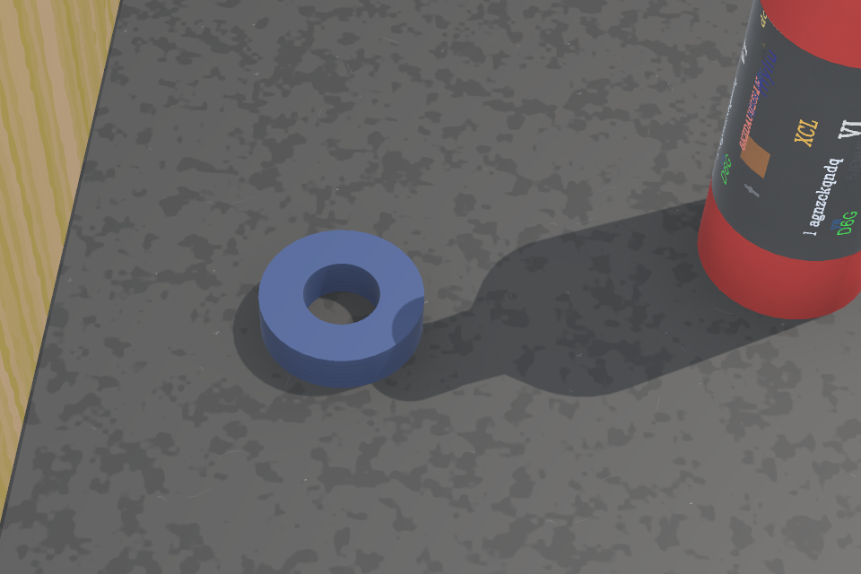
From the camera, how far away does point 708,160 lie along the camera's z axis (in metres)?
0.818

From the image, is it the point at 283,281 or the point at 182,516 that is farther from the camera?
the point at 283,281

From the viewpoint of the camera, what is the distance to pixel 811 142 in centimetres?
67.9

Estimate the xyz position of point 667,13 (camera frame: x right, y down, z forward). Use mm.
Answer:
(117, -134, 877)

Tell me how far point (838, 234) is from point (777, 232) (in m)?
0.024

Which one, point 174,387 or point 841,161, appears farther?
point 174,387

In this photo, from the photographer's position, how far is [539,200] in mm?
800

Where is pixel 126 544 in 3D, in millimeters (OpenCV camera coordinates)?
(-116, 99, 685)

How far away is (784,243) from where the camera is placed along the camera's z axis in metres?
0.727

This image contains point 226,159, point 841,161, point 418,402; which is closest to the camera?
point 841,161

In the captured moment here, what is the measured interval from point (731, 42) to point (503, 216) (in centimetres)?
16.1

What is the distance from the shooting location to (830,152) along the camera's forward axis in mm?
681

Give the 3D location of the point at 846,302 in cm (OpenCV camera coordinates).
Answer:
(17.8, 0.7, 76.6)

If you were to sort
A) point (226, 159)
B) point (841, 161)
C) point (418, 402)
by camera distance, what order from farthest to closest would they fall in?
point (226, 159) > point (418, 402) > point (841, 161)

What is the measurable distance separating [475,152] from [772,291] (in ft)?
0.503

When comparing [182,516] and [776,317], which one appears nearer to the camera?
[182,516]

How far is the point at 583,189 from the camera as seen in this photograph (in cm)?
80.5

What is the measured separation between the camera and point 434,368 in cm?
74.1

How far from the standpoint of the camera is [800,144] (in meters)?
0.683

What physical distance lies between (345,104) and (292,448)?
191 mm

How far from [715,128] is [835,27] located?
197mm

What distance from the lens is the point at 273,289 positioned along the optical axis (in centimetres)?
73.9

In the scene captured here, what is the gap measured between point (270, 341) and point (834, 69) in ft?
0.822
